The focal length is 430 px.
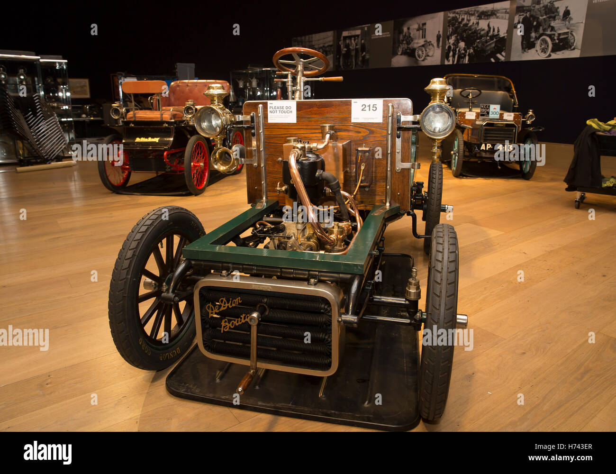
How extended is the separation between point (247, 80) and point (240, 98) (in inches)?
14.2

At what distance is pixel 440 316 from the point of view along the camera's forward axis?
145 centimetres

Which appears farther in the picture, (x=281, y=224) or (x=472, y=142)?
(x=472, y=142)

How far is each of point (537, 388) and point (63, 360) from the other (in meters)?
2.10

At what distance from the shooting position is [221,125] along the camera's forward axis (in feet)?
7.20

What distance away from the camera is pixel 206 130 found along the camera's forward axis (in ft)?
7.36

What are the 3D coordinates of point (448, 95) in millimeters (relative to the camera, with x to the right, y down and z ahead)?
(1968, -1975, 6031)

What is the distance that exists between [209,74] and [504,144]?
20.1ft

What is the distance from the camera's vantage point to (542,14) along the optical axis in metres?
6.46

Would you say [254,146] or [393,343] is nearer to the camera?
[393,343]

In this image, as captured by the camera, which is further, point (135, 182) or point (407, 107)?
point (135, 182)

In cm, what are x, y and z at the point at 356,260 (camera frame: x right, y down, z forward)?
(17, 9, 153)

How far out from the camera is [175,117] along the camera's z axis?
534 cm

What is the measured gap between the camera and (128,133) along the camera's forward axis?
16.5 ft

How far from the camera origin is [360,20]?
8.92m

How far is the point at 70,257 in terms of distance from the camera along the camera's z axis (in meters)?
3.21

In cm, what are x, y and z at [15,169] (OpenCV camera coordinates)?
(-465, -107, 684)

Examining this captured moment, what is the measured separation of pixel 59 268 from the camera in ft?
9.86

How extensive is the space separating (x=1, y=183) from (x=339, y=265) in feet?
20.2

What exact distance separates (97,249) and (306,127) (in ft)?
6.69

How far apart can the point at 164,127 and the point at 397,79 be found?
217 inches
